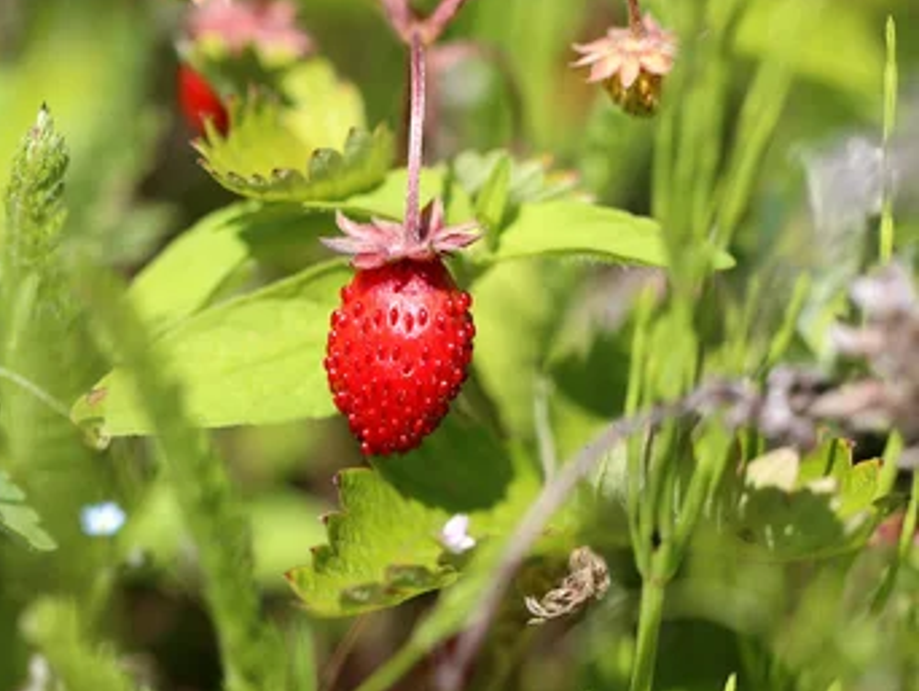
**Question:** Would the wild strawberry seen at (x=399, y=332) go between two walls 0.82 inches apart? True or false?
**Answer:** True.

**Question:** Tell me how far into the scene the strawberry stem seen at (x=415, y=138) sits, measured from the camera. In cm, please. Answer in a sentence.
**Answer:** The strawberry stem seen at (x=415, y=138) lies at roughly 18.0 centimetres from the camera.

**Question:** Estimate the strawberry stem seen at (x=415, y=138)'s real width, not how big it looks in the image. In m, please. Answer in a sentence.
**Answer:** To fit around the strawberry stem seen at (x=415, y=138), the fingers should spread 0.001 metres.

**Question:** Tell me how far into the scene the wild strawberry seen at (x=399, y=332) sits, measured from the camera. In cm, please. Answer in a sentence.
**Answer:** The camera sees the wild strawberry seen at (x=399, y=332) at a depth of 17.7 centimetres.

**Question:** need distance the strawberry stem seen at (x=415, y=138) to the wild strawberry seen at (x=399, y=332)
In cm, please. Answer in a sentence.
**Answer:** The estimated distance from the wild strawberry seen at (x=399, y=332) to the strawberry stem seen at (x=415, y=138) is 1.4 centimetres.

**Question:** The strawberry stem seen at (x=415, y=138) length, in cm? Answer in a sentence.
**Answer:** Physically, the strawberry stem seen at (x=415, y=138) is about 1.4 centimetres in length.

